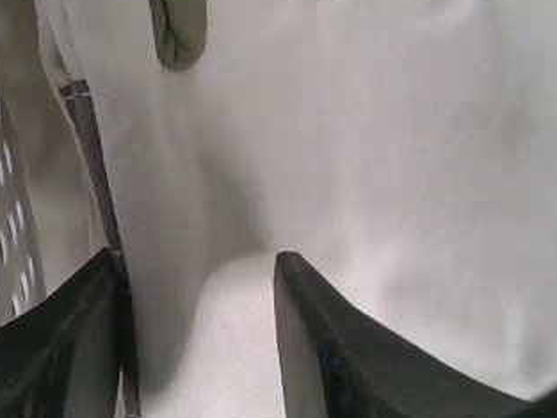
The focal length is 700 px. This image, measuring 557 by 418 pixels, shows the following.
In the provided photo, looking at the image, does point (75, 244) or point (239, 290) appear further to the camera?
point (75, 244)

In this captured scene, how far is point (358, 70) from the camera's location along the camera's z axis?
14.5cm

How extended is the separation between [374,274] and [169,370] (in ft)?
0.17

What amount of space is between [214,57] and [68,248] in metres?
0.07

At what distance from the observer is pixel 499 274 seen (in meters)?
0.16

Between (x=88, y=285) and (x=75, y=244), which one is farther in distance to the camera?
(x=75, y=244)

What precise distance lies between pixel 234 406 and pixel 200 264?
3.7 centimetres

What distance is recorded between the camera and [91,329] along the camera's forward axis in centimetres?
10.1

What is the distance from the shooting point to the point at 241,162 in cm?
14.6

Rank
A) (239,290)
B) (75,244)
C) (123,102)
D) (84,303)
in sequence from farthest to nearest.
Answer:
(75,244)
(239,290)
(123,102)
(84,303)

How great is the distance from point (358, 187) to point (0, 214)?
0.08 metres

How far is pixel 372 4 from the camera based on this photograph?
141 millimetres

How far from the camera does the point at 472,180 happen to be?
151 mm

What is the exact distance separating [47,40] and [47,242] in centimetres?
6.5

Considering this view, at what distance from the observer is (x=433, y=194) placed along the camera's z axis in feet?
0.51

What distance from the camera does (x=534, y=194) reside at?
0.15m

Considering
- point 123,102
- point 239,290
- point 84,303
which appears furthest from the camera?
point 239,290

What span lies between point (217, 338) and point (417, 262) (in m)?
0.05

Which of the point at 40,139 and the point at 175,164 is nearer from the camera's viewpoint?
the point at 175,164

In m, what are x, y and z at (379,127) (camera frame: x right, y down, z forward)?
(0.021, -0.017, 0.150)

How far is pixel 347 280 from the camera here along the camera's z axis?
6.40 inches

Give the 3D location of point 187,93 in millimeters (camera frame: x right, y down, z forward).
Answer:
(-18, -23, 136)

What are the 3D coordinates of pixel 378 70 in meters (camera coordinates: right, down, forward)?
(0.020, -0.029, 0.145)
